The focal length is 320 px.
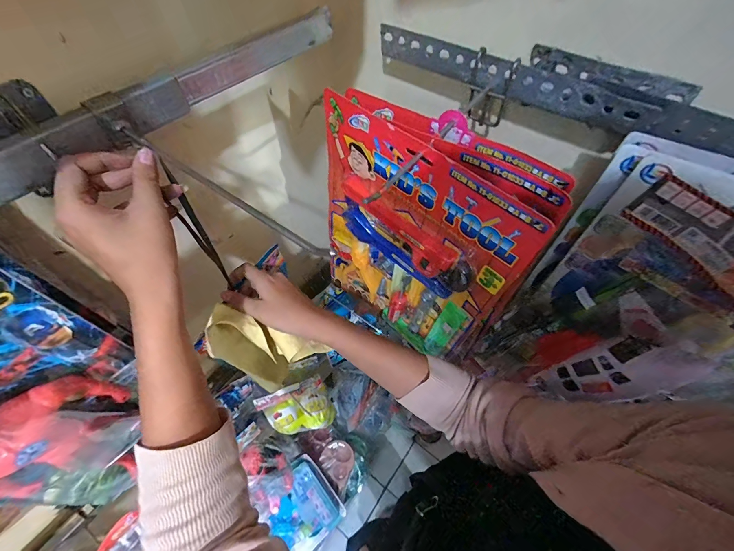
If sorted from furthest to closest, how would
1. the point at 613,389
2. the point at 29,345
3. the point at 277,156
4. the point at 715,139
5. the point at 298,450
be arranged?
1. the point at 298,450
2. the point at 277,156
3. the point at 613,389
4. the point at 715,139
5. the point at 29,345

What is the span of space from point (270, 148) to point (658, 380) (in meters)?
0.536

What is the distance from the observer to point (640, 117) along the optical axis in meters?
0.270

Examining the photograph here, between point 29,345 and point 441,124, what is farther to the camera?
point 441,124

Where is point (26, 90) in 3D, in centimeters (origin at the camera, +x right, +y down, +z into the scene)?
(-27.6, -15.0, 25.8)

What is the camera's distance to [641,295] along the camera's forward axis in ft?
0.961

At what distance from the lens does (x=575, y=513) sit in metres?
0.215

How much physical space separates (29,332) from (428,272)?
13.32 inches

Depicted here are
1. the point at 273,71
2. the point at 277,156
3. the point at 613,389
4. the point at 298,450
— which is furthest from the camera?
the point at 298,450

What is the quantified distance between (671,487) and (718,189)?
216mm

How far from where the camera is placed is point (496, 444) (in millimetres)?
323

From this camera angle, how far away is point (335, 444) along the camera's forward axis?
112.6cm

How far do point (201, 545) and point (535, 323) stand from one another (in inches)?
15.55

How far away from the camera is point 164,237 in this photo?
10.21 inches

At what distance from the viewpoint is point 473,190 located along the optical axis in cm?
26.9

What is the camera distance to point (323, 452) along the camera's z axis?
1123 millimetres

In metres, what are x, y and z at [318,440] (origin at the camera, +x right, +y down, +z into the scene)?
(-0.179, 0.609, 1.175)

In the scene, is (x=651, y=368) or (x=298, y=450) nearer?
(x=651, y=368)

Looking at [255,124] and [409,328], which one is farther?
[409,328]

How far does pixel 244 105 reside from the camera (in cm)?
42.5

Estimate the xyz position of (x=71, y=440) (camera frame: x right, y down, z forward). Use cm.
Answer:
(-24.2, 13.6, 26.2)

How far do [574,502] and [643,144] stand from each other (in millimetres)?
282

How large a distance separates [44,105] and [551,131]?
1.600 feet
